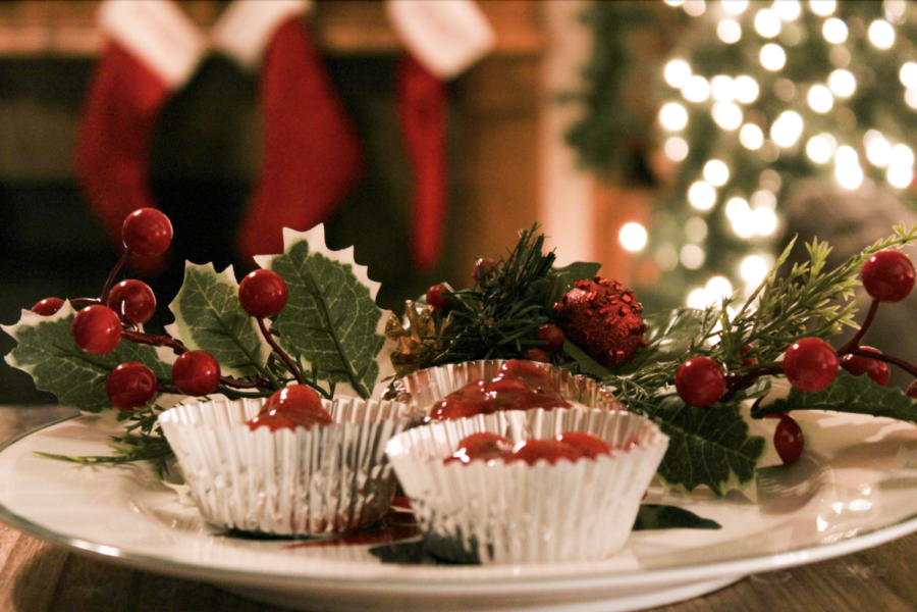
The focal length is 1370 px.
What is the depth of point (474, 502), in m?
0.293
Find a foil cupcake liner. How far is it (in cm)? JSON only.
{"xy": [526, 490], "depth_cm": 28.9}
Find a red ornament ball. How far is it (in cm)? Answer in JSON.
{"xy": [602, 320], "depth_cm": 37.9}
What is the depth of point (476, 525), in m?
0.294
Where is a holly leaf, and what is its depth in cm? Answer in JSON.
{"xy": [330, 311], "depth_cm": 38.6}
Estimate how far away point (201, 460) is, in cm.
31.9
